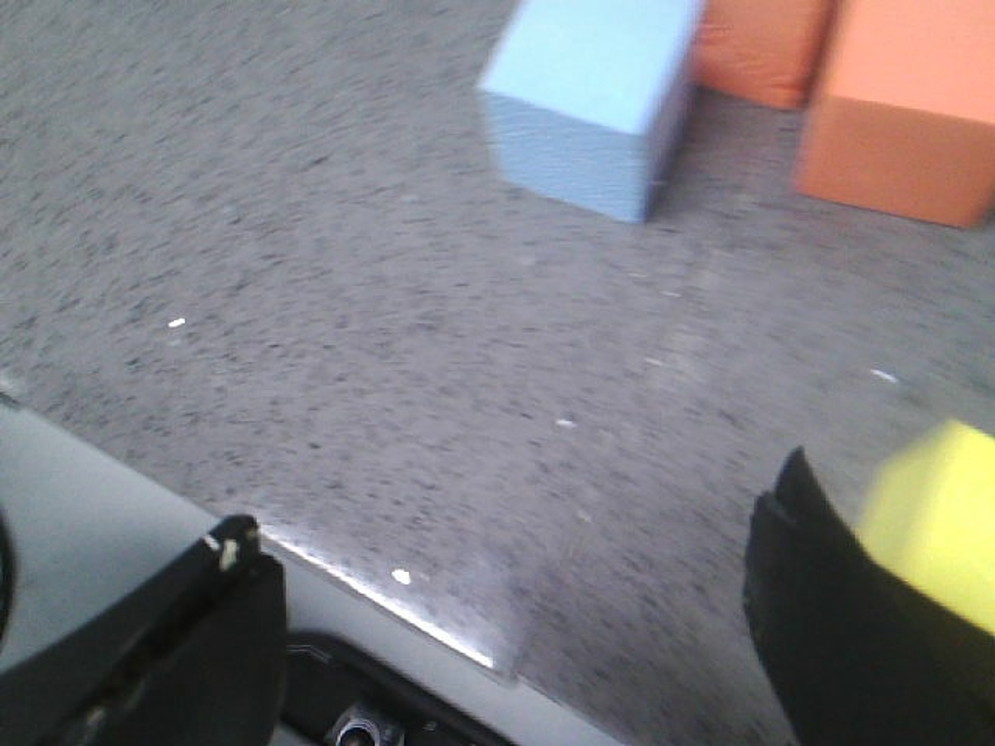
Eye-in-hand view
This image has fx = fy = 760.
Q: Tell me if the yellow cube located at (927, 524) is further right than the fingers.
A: Yep
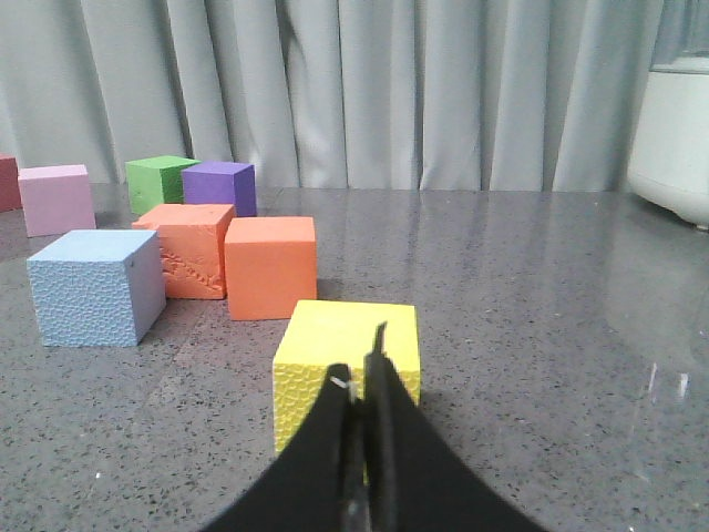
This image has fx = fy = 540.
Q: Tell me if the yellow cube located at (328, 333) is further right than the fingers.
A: Nope
